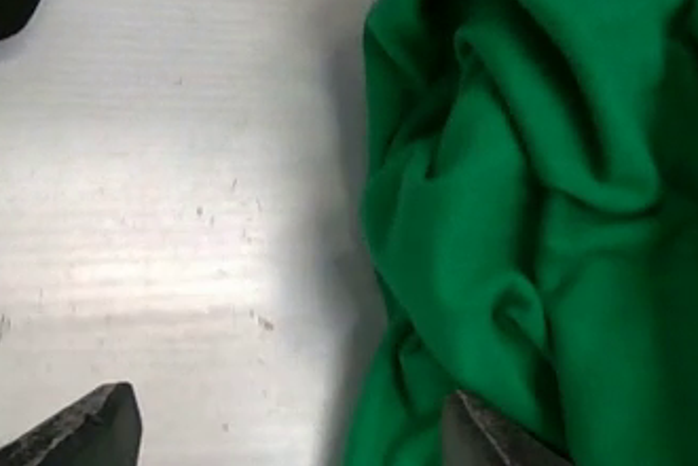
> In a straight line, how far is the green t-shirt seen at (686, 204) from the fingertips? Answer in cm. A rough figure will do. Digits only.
10
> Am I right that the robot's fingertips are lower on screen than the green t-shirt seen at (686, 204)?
yes
